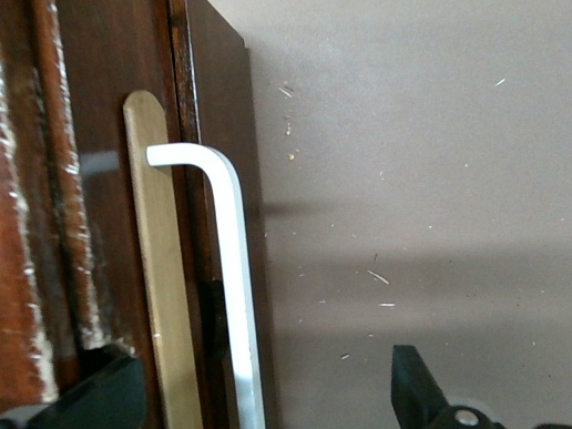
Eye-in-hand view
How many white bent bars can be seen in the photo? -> There is one white bent bar.
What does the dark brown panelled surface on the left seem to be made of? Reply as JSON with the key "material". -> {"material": "wood"}
distance from camera to the thin pale wood strip near (x=164, y=317)? -> It's about 15.9 centimetres away.
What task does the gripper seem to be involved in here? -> It seems to be opening or closing a cabinet or door by its handle.
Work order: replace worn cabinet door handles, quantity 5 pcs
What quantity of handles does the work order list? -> 5 pcs
Give the depth of the spot at pixel (x=385, y=64) relative to the camera. -> Approximately 28.6 centimetres.
I want to know how far the spot at pixel (x=486, y=312) is from the spot at pixel (x=29, y=87). -> It comes to 29.3 centimetres.
Camera-to-handle near (x=252, y=392) range? -> Somewhere near 16.3 centimetres.
